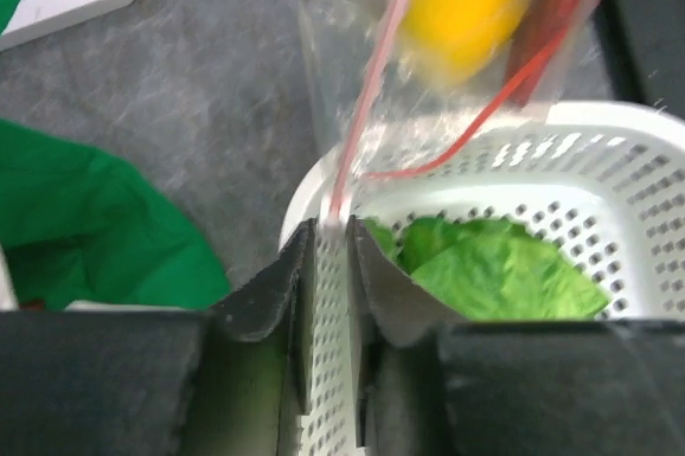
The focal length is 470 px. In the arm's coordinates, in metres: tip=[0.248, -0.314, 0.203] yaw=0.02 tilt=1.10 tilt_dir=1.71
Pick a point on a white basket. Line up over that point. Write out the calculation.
White basket: at (608, 180)
Going straight down, the gripper lands at: (396, 254)
Gap right in the image ≈ 0.136 m
Gap up in the image ≈ 0.043 m
Image right, in the arm's axes = (cos(yaw), sin(yaw)) = (cos(0.02), sin(0.02)) = (1.000, 0.020)
Image up, in the arm's axes = (-sin(yaw), cos(yaw)) = (-0.020, 1.000)
Move = gap right × image right + gap up × image up = 0.136 × (1.000, 0.020) + 0.043 × (-0.020, 1.000) = (0.135, 0.046) m
Target = tip + move = (0.248, -0.314) + (0.135, 0.046) = (0.383, -0.268) m
Distance to move = √(0.135² + 0.046²) = 0.143 m
Lined up before the move (within 0.02 m)? 0.143 ≥ 0.02, so no
